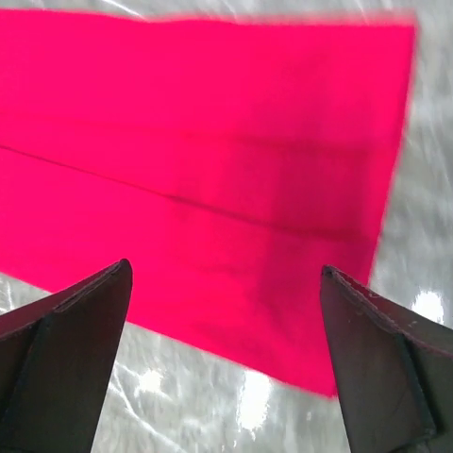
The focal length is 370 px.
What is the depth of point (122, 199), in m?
0.305
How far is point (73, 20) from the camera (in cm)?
33.0
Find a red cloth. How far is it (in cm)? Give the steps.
Location: (214, 153)
Edge pixels: (167, 334), (176, 21)
Apparent size = √((176 − 167)² + (334 − 21)²) = 313 px
True size ≈ 25.4 cm
Distance from the camera = focal length × true size ÷ apparent size = 370 × 25.4 ÷ 313 = 30.0 cm
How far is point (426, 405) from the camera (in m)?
0.065
